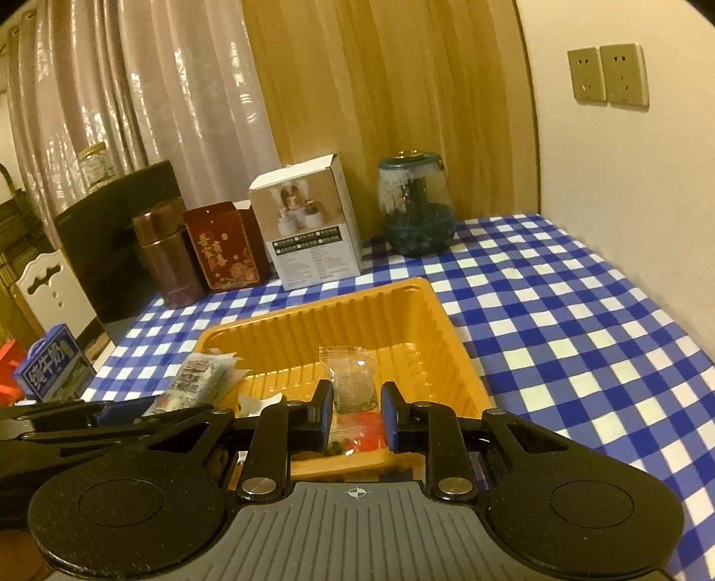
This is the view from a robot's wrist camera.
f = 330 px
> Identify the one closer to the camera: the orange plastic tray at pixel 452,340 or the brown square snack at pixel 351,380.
The brown square snack
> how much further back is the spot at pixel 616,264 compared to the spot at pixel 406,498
34.9 cm
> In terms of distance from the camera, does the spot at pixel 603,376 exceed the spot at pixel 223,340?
No
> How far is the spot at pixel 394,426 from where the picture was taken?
9.2 cm
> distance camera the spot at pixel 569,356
30.0 cm
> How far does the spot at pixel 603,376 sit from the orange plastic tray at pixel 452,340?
17.3 cm
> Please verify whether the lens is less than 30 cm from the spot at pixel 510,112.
No
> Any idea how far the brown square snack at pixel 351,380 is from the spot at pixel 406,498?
8.7 cm
